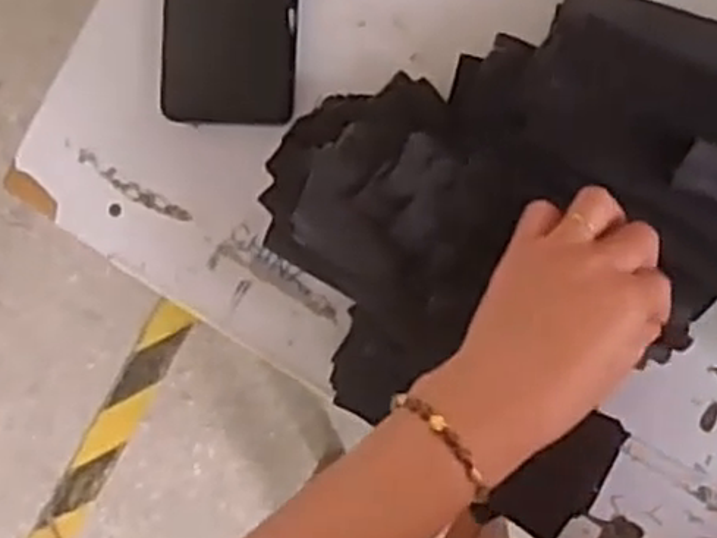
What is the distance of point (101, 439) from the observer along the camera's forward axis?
4.938 ft

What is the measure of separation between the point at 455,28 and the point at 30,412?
114.6 centimetres

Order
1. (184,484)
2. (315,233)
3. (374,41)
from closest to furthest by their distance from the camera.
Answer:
(315,233), (374,41), (184,484)

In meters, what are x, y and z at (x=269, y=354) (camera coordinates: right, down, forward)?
(-0.054, 0.052, 0.623)

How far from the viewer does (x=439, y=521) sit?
428mm

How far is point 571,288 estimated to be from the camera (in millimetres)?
460

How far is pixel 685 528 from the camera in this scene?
1.877 feet

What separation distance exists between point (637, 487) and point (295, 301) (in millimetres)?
232

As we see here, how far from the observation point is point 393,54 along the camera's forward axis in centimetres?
60.1

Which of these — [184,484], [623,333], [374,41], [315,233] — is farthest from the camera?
[184,484]

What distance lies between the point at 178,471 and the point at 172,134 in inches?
37.16

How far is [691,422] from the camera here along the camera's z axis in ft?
1.872

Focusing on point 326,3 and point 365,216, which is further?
point 326,3

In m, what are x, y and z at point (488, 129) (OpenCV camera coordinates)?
(0.071, -0.076, 0.551)

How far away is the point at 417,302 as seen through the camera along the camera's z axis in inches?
19.60

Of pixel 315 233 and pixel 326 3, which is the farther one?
pixel 326 3

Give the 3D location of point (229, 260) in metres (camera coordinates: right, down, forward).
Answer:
(-0.077, -0.005, 0.626)

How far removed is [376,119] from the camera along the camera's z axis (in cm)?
55.7

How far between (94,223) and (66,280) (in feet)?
2.990

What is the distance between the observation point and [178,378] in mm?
1494

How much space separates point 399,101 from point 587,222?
145 mm

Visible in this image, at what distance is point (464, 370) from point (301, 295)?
0.576 ft

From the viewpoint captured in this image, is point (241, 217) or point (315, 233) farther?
point (241, 217)
